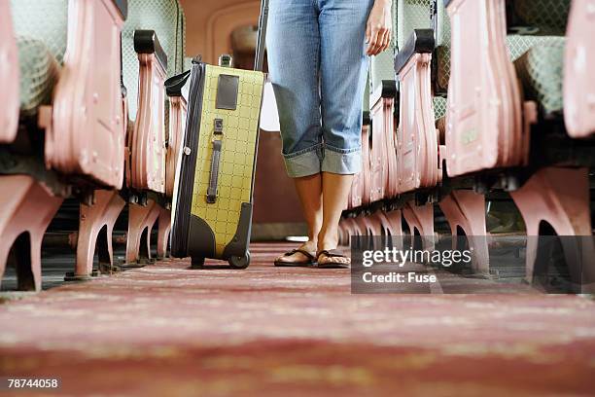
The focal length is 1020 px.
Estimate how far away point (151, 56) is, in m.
2.921
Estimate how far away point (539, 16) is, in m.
2.232
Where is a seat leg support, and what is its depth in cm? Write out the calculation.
Pixel: (562, 217)
Endpoints: (544, 168), (582, 291)
Size in pixels = √((582 − 544)² + (291 − 168)²) = 129 px
Physical size ≈ 27.4 cm
Depth = focal length × physical size ÷ size in pixels = 1020 × 27.4 ÷ 129 = 216.7 cm
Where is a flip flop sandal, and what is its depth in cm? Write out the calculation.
Pixel: (297, 264)
Endpoints: (274, 263), (315, 257)
Size in pixels = √((315 − 274)² + (263 − 257)²) = 41 px
Physical size ≈ 11.9 cm
Depth = focal length × physical size ÷ size in pixels = 1020 × 11.9 ÷ 41 = 296.0 cm
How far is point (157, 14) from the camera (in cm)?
368.2
